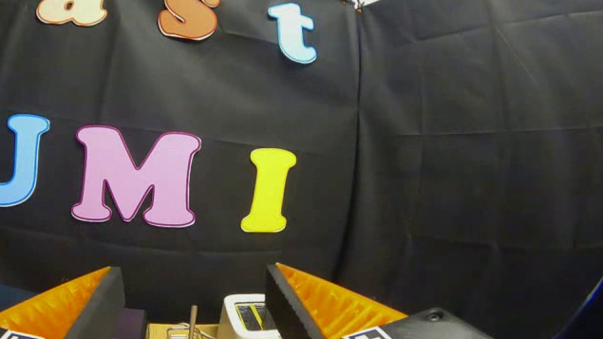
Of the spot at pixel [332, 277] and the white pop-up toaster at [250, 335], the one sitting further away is the spot at pixel [332, 277].
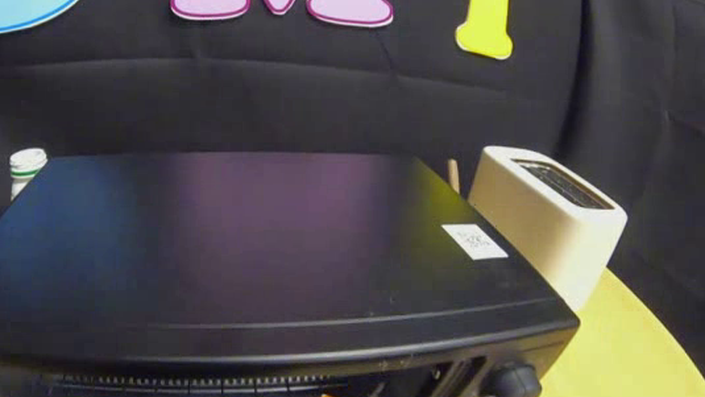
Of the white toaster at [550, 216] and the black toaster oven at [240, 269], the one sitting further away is the white toaster.
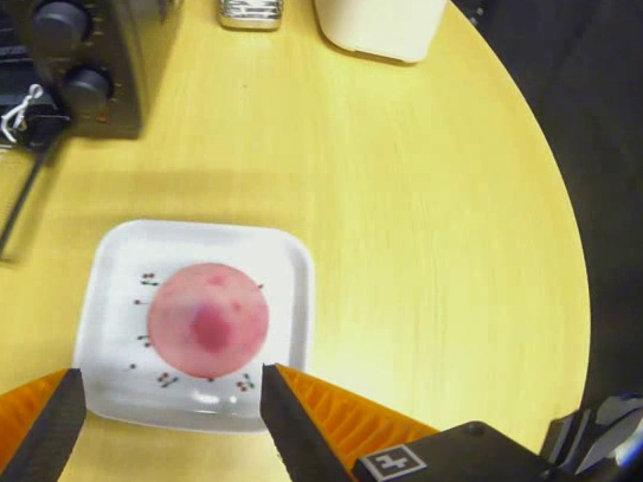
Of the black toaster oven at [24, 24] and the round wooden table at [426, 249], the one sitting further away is the round wooden table.
